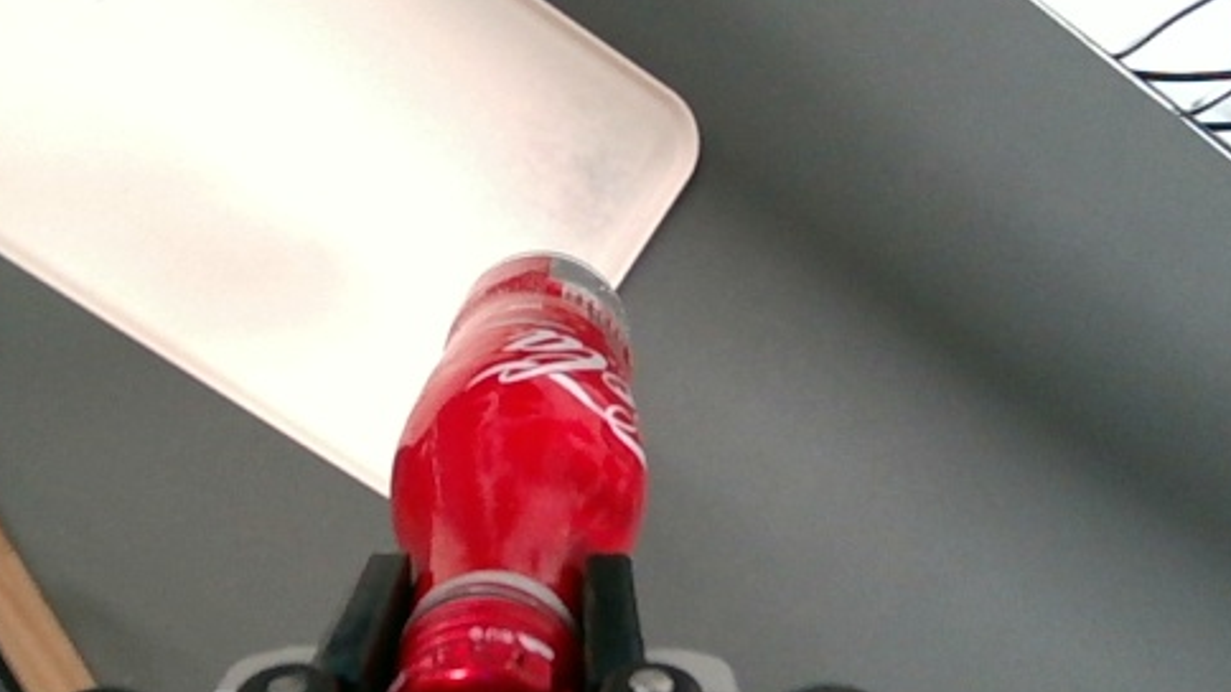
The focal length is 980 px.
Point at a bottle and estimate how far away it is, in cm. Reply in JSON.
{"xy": [517, 482], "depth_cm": 15.4}
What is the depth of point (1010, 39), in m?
0.572
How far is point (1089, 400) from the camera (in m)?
0.589
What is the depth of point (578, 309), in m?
0.219
